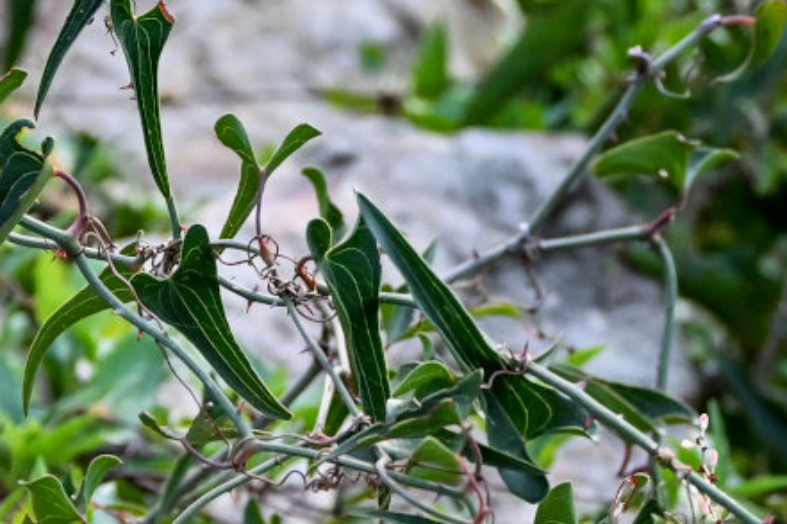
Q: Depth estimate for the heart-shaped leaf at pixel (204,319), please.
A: about 68.5 centimeters
